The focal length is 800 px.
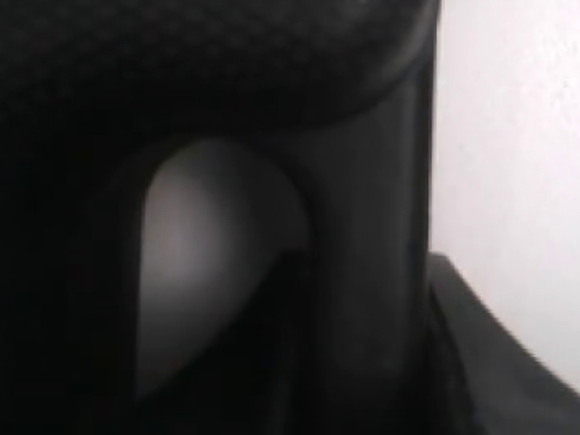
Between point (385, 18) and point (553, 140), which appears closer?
point (385, 18)

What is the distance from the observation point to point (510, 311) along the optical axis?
0.127 metres

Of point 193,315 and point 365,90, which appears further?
point 193,315

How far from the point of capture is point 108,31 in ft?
0.248

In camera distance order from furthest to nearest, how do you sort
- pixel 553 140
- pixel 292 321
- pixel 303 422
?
1. pixel 553 140
2. pixel 292 321
3. pixel 303 422

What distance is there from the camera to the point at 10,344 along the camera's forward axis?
0.285 feet

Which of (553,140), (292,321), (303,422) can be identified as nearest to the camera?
(303,422)

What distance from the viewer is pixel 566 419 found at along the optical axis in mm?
74

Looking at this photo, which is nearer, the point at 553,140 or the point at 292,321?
the point at 292,321

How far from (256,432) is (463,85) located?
2.82 inches

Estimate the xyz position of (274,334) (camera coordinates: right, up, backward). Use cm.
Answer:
(-0.2, -1.3, -9.2)

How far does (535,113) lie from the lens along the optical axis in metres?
0.124

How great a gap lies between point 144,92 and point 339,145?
0.021 metres

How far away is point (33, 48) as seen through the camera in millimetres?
76

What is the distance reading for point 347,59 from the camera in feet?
0.247

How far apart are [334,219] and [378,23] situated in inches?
0.88

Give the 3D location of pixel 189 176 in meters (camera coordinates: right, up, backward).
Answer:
(-0.015, 0.006, -0.125)

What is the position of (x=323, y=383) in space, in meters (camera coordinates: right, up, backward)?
(0.003, -0.017, -0.084)

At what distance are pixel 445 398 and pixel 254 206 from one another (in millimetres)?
54

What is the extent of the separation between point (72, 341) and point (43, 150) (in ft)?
0.079

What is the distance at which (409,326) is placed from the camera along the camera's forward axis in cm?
9.0

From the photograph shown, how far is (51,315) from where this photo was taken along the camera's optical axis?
0.089 meters
